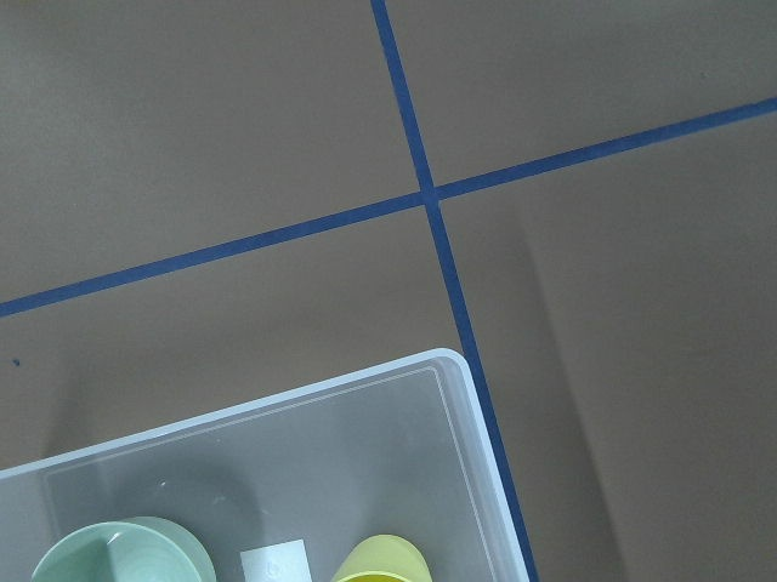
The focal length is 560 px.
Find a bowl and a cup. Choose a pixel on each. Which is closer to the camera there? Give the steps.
Bowl: at (122, 554), depth ≈ 38.9 cm
Cup: at (383, 563), depth ≈ 33.0 cm
Compare the depths: 33.0 < 38.9
Closer: cup
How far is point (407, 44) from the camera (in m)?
0.400
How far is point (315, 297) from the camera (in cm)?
39.4
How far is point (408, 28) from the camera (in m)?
0.401
